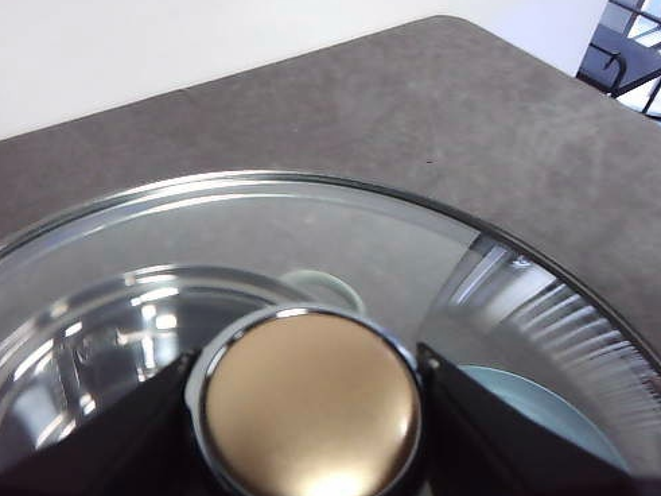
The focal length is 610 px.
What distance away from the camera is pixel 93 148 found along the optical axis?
0.708 meters

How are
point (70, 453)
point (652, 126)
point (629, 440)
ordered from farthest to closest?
point (652, 126) → point (629, 440) → point (70, 453)

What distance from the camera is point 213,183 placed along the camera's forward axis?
0.732 feet

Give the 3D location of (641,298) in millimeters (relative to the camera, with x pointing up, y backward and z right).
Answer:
(-52, -646, 320)

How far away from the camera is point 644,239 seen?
0.718 meters

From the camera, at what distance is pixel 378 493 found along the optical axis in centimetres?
9.1

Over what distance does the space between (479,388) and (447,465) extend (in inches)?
0.56

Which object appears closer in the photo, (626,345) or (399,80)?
(626,345)

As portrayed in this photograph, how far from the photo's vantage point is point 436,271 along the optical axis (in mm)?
237

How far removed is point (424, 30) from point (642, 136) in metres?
0.392

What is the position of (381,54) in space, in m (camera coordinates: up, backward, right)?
(0.307, -0.970, 0.081)

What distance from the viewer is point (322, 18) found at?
36.51 inches

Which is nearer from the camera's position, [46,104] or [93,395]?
[93,395]

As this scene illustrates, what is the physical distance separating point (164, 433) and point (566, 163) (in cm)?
79.5

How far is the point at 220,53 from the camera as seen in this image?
83.9 centimetres

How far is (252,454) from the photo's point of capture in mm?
93

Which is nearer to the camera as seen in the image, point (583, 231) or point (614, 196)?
point (583, 231)

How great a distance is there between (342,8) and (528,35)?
2.073 ft

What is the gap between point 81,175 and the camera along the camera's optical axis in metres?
0.668

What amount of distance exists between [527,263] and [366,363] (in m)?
0.122

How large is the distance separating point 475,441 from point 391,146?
717 millimetres

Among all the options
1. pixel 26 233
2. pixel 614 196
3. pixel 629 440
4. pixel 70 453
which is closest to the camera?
pixel 70 453

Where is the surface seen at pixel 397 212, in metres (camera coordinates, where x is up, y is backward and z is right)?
(0.014, -0.239, 0.026)
